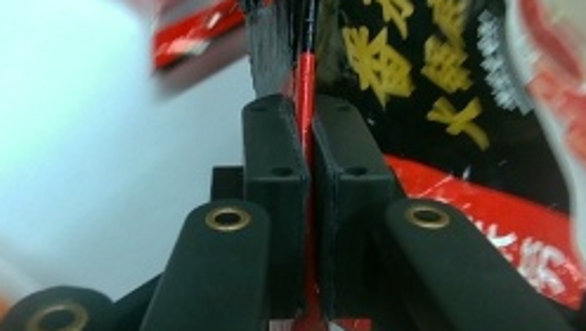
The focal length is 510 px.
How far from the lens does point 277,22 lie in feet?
0.405

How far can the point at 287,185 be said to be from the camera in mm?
84

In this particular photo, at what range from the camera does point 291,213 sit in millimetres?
84

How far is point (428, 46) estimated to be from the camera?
0.479ft

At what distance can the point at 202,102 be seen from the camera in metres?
0.199

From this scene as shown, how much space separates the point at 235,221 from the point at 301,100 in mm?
37

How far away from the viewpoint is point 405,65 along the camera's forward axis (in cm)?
13.9

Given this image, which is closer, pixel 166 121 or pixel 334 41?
pixel 334 41

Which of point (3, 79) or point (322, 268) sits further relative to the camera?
point (3, 79)

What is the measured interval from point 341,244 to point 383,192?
0.43 inches

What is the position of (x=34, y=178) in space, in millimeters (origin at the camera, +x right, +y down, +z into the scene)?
(-87, 4, 167)

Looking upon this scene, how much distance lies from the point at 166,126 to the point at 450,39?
4.05 inches

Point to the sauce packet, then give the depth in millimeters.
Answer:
(421, 46), 145 millimeters

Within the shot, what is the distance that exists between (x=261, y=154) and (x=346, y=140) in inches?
0.62

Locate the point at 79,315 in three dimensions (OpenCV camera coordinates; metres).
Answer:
(-0.026, 0.018, 0.061)

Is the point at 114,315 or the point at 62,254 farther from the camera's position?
the point at 62,254

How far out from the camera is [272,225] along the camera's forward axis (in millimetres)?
84

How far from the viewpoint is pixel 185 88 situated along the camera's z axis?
0.655 ft
